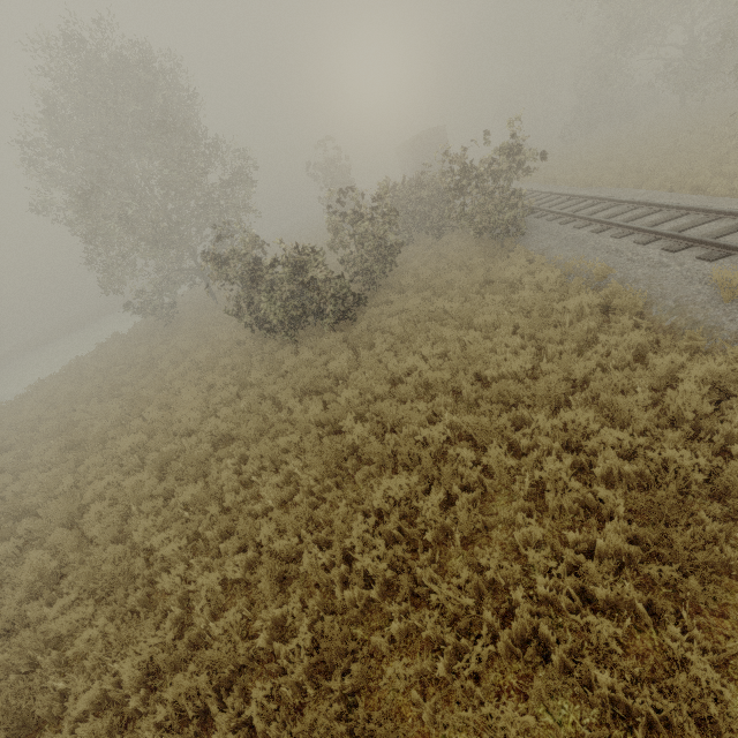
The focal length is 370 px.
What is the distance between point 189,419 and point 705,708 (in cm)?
1207

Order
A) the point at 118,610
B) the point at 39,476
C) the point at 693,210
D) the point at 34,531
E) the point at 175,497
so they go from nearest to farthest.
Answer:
the point at 118,610 < the point at 175,497 < the point at 34,531 < the point at 693,210 < the point at 39,476

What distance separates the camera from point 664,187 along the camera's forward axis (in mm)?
13570

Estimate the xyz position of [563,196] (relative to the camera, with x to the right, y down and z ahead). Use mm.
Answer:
(8771, -7782, 16656)

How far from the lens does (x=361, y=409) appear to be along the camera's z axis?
8797 mm

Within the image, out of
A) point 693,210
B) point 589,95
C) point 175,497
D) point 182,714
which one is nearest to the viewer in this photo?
point 182,714

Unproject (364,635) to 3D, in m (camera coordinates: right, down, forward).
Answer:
(-0.05, 3.41, 4.71)

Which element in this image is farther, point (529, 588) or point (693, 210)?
point (693, 210)

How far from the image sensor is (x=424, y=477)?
21.2 feet

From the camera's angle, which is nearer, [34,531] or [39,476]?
[34,531]

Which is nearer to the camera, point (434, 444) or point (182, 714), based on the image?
point (182, 714)

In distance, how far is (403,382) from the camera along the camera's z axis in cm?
952

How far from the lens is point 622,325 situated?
766cm

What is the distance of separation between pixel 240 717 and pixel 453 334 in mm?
8114

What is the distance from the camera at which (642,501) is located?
4.57 m

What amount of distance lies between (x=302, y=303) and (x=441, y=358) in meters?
6.29

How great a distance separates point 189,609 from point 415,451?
4.46 meters

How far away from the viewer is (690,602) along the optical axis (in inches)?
154

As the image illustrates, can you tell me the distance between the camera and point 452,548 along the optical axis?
510 centimetres
